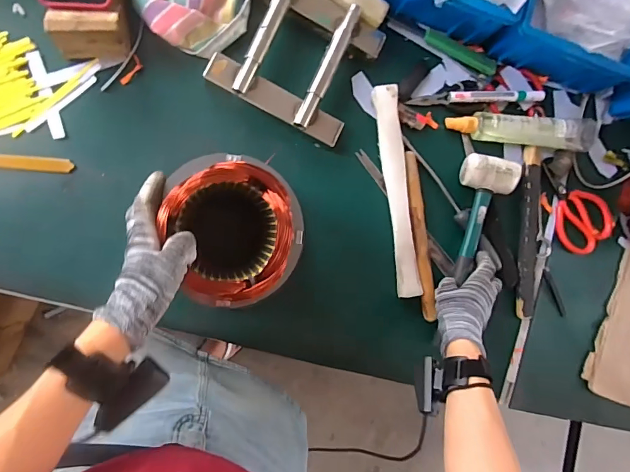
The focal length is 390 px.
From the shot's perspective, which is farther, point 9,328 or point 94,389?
point 9,328

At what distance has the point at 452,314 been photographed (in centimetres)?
51.2

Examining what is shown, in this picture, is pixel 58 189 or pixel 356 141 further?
pixel 356 141

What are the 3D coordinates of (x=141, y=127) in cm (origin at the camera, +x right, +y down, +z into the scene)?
(-23.5, -14.5, 51.4)

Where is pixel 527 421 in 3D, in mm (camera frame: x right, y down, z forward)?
(862, 768, 1687)

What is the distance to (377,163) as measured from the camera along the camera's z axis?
590 mm

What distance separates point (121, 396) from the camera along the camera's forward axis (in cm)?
31.3

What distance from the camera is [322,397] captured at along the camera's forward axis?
1338 millimetres

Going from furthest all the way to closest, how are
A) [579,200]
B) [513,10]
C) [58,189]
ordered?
1. [579,200]
2. [513,10]
3. [58,189]

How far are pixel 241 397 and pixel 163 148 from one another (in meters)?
0.377

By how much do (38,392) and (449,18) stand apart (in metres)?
0.659

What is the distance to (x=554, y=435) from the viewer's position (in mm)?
1618

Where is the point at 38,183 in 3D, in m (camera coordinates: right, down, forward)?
(-0.353, -0.068, 0.468)

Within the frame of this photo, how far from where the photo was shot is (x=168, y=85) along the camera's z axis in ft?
1.710

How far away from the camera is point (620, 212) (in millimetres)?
686

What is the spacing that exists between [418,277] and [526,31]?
357 mm

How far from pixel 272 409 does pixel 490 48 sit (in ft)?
2.108

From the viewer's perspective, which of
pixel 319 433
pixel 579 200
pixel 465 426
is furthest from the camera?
pixel 319 433

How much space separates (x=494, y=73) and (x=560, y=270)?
1.050 ft

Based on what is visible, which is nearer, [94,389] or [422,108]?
[94,389]

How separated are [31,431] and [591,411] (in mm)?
795

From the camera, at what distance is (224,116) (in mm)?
548

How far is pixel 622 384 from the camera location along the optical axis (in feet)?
2.294
